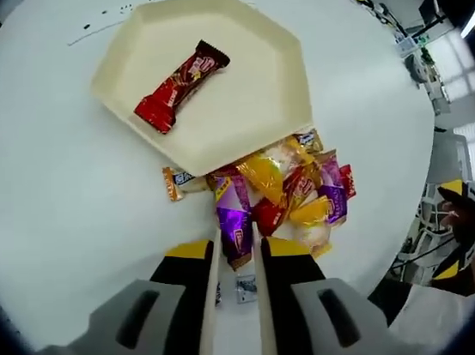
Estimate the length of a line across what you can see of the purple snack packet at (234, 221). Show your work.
Actual span ≈ 2.5 cm
Edge pixels: (219, 223), (251, 219)
Apparent span = √((251 - 219)² + (223 - 219)²) = 32 px
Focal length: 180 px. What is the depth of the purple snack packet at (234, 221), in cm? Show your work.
Distance from the camera = focal length × actual span / apparent span = 180 × 2.5 / 32 = 14.1 cm
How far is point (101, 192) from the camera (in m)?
0.120
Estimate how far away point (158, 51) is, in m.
0.148
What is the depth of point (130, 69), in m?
0.136
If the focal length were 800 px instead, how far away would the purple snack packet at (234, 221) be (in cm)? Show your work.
Distance from the camera = focal length × actual span / apparent span = 800 × 2.5 / 32 = 62.5 cm
